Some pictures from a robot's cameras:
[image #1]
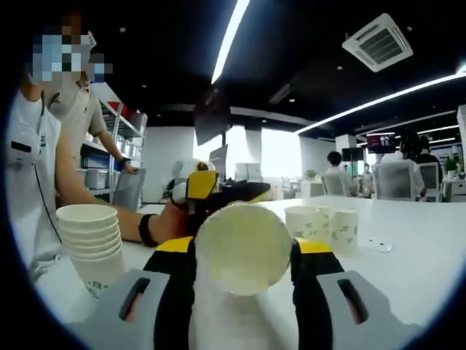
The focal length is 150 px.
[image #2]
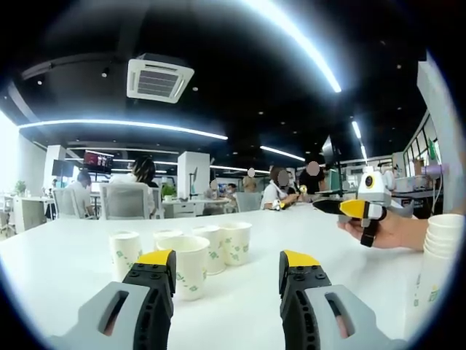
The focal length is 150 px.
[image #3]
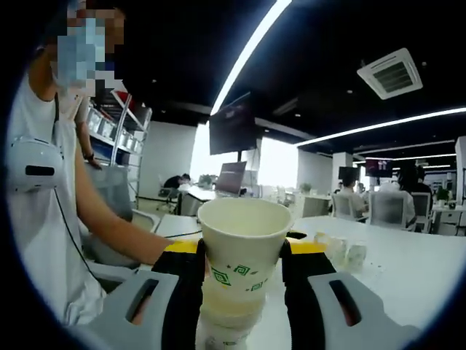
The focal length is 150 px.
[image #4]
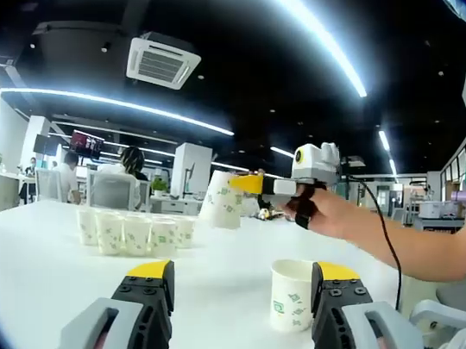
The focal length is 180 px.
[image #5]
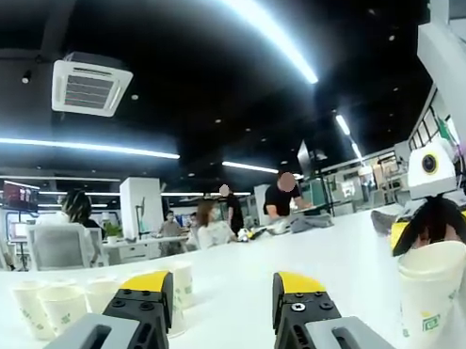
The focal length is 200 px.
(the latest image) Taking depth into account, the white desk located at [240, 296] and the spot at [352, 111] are 4.41 m apart.
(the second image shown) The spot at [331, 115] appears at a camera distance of 2.81 m.
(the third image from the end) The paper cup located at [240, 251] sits 0.08 m from the camera.
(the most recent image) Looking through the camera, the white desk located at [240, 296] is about 0.33 m away.
